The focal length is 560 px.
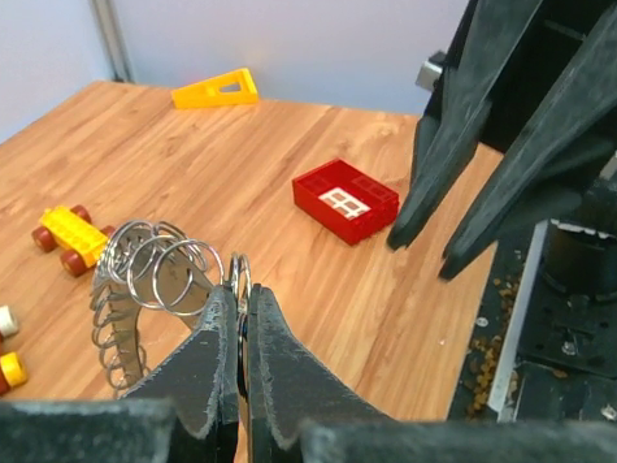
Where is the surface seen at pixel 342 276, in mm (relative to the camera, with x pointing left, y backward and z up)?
(-30, -533, -42)

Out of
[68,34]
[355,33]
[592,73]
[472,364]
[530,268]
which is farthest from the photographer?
[68,34]

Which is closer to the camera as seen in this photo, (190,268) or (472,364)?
(190,268)

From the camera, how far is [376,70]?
0.804 m

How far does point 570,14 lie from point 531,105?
32mm

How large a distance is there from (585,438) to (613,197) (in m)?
0.410

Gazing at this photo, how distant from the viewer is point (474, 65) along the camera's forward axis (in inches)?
6.53

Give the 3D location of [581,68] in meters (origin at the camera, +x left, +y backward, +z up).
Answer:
(-0.073, -0.158, 0.044)

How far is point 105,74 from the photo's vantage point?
97.6 centimetres

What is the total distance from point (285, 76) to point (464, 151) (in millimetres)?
742

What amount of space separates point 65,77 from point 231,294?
2.940ft

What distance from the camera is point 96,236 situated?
1.828 feet

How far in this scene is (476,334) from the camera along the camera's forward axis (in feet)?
1.551

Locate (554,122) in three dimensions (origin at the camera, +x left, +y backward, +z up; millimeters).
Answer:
(-65, -158, 29)

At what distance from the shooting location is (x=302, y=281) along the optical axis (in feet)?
1.737

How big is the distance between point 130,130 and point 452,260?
0.719 meters

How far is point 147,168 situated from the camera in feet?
2.324

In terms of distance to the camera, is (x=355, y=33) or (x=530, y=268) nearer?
(x=530, y=268)

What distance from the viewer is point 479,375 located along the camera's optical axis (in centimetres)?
44.7

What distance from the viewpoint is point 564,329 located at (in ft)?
1.495

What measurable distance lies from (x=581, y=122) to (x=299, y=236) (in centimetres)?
43.5

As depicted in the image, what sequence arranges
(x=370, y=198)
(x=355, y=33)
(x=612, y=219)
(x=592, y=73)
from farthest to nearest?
(x=355, y=33)
(x=370, y=198)
(x=612, y=219)
(x=592, y=73)
